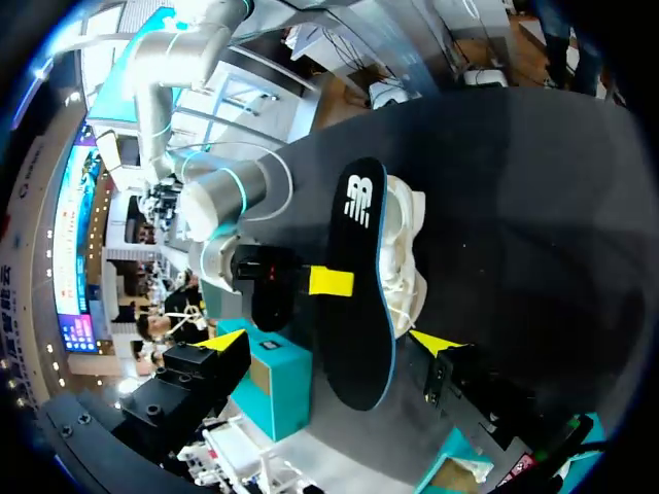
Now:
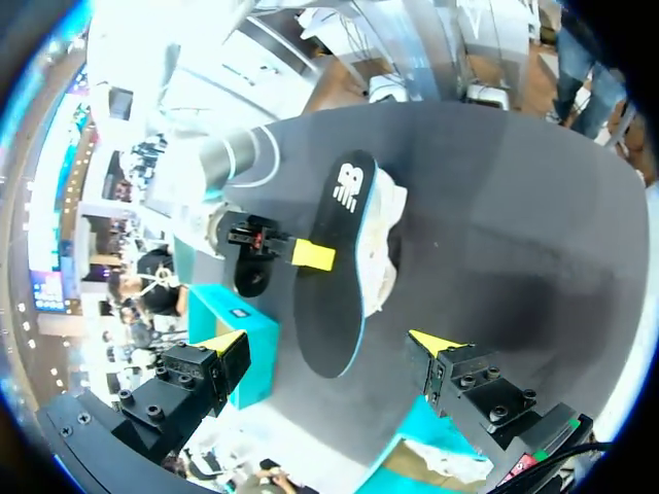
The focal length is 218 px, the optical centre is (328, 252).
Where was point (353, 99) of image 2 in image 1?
[357, 111]
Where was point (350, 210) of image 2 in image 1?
[364, 225]
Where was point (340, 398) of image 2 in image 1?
[380, 422]
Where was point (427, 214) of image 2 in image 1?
[450, 216]
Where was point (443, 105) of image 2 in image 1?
[443, 97]
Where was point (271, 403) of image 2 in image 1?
[310, 432]
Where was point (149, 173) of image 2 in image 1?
[170, 214]
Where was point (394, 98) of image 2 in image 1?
[395, 101]
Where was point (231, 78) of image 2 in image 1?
[234, 112]
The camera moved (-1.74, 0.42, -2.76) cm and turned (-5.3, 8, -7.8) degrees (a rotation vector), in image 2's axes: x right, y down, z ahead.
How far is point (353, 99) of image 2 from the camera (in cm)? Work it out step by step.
Match in image 1: (357, 111)
Lens distortion: too large to triangulate
Depth ≈ 138.2 cm
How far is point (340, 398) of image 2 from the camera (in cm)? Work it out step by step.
Match in image 1: (380, 422)
Lens distortion: too large to triangulate
Depth ≈ 46.2 cm
